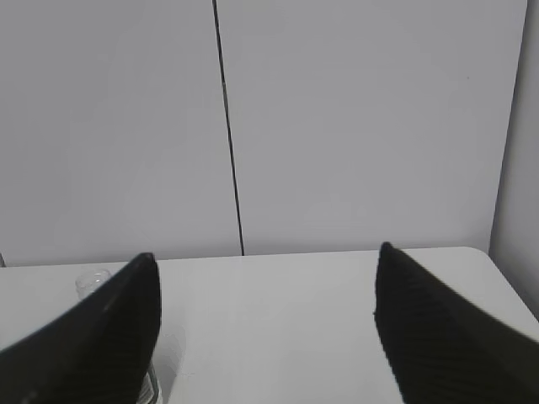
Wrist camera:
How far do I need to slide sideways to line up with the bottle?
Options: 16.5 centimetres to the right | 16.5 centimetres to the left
16.5 centimetres to the left
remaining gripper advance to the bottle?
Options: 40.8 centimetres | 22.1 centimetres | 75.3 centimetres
22.1 centimetres
